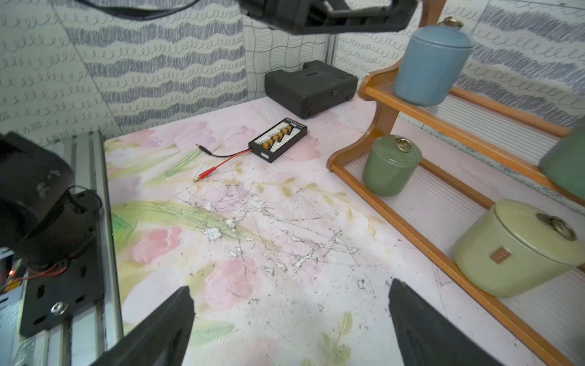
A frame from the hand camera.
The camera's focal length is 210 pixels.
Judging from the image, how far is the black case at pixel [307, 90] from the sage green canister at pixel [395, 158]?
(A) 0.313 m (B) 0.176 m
A
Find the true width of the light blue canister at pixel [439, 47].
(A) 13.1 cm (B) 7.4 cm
B
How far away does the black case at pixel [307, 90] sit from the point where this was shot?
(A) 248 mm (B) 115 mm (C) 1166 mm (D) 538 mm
D
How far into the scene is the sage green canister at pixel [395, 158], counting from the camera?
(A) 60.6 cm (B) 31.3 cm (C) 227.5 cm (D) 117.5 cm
B
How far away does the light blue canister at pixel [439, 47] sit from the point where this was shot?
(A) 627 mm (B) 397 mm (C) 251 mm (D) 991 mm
C
